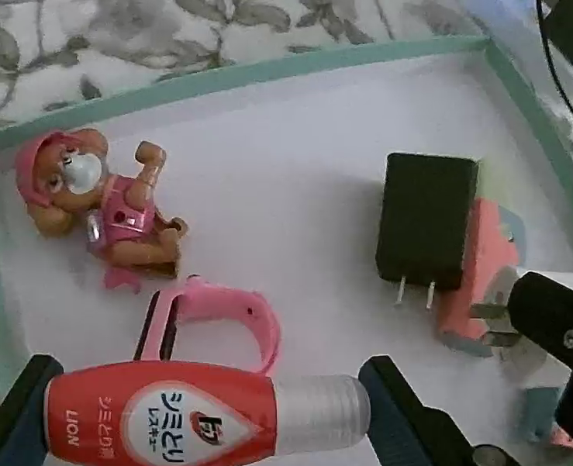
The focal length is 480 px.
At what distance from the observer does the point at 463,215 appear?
0.201 metres

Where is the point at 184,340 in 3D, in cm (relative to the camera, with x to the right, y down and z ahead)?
(-4.0, 4.4, 18.7)

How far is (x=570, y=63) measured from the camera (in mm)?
275

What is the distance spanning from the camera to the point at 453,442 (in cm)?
8.3

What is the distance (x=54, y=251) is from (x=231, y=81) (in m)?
0.112

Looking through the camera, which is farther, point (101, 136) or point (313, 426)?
point (101, 136)

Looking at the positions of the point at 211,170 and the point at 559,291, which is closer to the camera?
the point at 559,291

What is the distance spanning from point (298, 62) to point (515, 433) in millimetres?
207

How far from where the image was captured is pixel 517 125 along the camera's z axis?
26.3cm

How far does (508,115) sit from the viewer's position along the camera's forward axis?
0.876 ft

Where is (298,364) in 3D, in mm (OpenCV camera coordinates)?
(6, 54, 192)

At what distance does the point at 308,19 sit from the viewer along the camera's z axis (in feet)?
0.896

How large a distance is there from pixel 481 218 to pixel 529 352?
0.286ft

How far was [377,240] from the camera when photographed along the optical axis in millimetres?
220

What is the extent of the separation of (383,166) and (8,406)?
0.200 m

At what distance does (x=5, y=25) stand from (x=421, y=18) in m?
0.265

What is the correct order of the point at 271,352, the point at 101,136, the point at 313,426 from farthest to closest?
the point at 101,136, the point at 271,352, the point at 313,426

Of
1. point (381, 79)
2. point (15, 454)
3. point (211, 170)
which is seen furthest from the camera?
point (381, 79)

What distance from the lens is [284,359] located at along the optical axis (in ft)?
0.628

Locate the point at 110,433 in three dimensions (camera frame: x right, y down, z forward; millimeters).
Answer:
(-35, 42, 88)

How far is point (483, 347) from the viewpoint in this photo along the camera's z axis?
0.206 m

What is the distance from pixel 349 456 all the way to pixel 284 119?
6.29 inches

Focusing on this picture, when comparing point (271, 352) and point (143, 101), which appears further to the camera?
point (143, 101)
